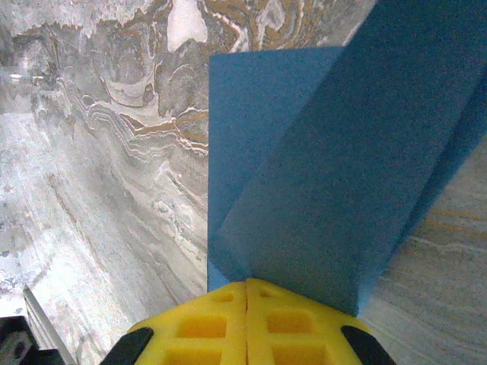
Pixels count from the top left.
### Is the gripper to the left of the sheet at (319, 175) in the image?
yes

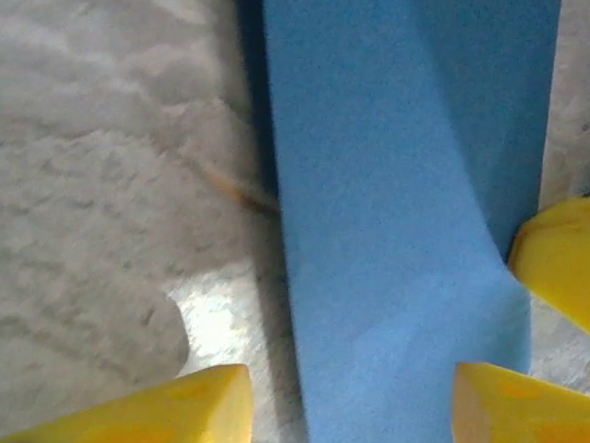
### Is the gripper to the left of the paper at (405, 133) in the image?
yes

